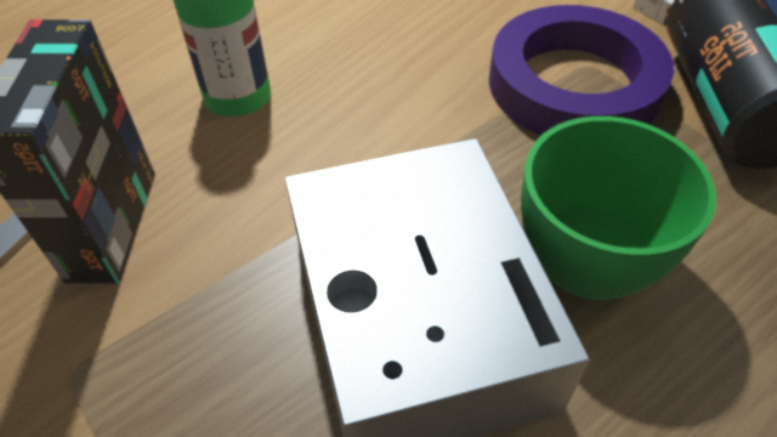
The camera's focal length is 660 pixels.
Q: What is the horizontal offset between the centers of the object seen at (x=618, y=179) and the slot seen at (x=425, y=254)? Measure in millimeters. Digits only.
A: 98
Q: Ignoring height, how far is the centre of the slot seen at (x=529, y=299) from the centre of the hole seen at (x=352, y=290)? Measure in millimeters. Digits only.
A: 75
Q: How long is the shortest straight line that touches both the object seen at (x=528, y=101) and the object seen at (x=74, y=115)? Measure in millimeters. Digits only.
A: 220
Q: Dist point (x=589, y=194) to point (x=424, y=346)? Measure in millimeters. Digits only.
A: 154
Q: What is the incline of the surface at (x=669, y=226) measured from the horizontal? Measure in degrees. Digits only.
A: 74
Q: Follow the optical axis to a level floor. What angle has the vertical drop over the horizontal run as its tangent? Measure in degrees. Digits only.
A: 51
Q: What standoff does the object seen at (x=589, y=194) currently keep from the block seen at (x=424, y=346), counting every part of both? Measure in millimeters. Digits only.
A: 7
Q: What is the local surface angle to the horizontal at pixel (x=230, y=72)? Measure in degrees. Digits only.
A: 90
